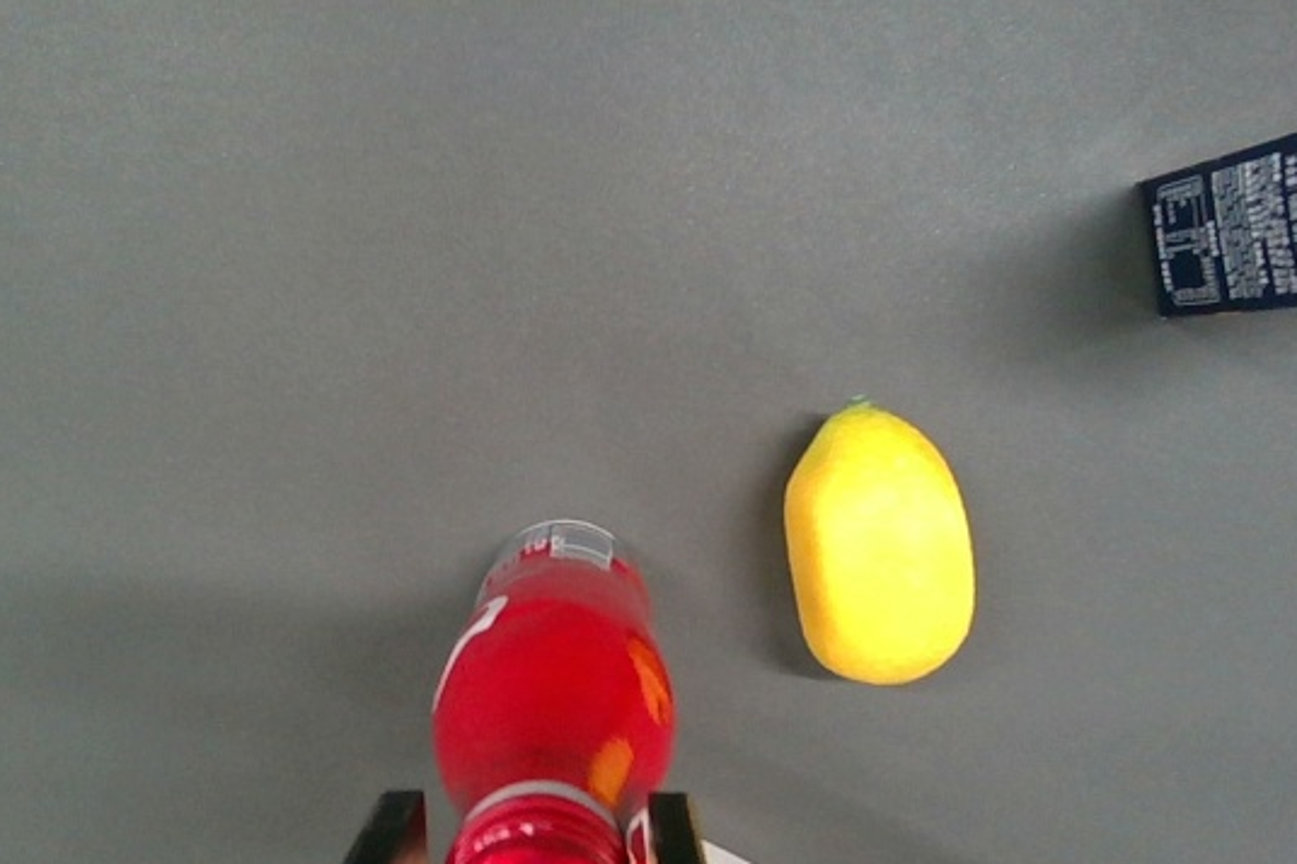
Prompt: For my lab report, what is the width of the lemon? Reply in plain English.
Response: That'd be about 2.0 inches.

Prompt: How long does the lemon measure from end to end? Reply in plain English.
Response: close to 3.4 inches

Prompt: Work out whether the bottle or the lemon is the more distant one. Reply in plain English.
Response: I think the lemon.

